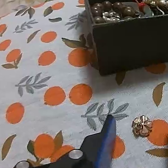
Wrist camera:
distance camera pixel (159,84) Depth: 0.151 meters.
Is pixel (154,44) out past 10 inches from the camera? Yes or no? No.
